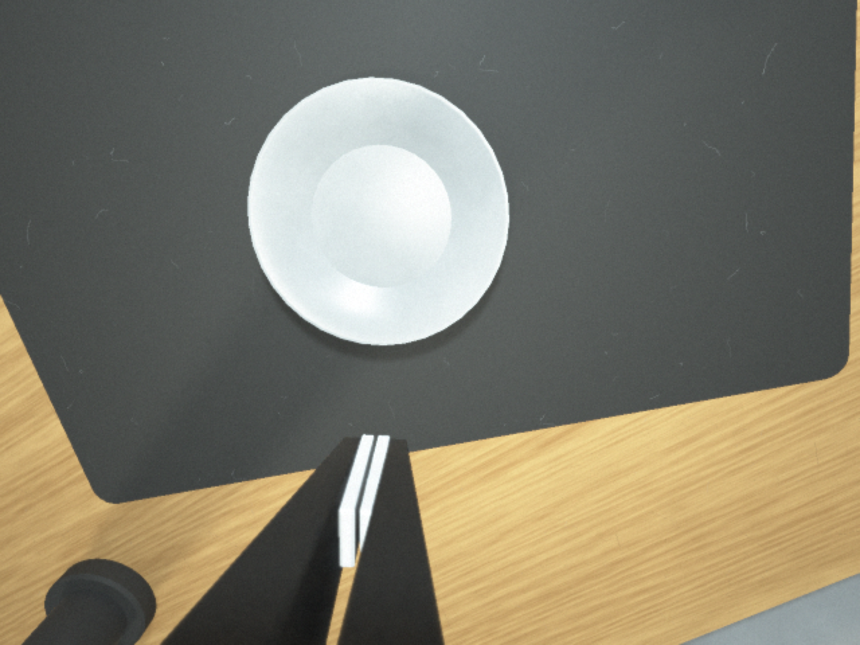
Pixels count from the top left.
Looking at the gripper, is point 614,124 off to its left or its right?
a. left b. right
b
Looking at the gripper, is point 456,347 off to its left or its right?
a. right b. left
a
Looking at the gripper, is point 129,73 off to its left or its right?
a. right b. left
b
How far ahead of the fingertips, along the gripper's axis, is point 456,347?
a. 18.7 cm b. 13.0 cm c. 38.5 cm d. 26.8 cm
d
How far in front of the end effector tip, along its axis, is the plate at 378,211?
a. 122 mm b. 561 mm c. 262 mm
c
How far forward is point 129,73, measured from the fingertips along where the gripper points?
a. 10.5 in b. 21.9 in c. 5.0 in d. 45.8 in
a
